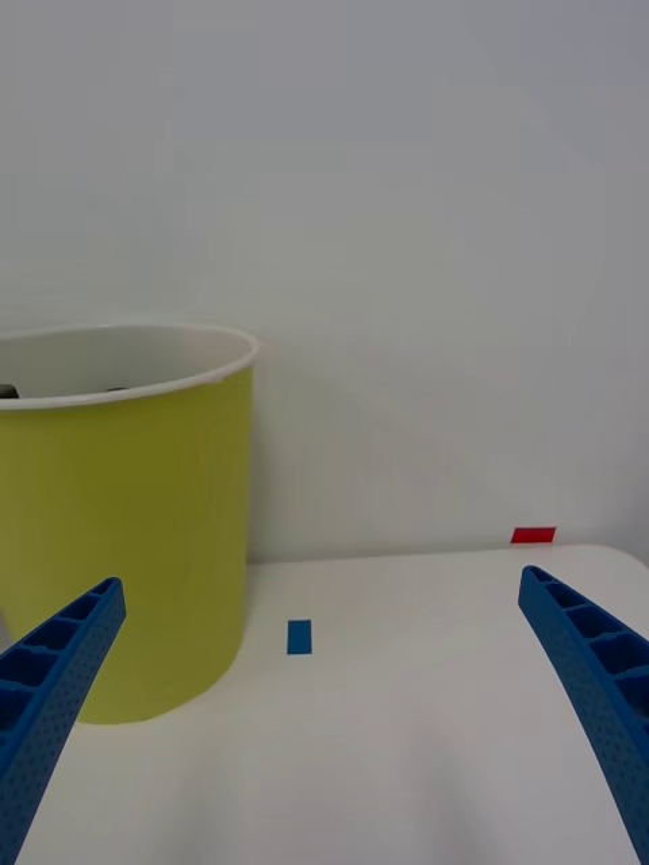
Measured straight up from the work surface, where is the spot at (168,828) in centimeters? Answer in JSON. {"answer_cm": 0.0}
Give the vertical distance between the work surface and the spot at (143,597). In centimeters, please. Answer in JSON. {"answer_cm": 10.1}
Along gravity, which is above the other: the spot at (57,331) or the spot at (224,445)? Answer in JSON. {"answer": "spot at (57,331)"}
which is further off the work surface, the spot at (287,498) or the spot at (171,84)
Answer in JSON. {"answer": "spot at (171,84)"}
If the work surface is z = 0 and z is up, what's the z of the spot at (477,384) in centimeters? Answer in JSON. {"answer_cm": 17.0}
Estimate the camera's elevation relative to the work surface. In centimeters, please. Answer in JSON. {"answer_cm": 30.2}
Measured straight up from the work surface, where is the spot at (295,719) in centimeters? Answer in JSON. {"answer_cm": 0.0}
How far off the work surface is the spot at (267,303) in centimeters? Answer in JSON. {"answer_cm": 24.3}
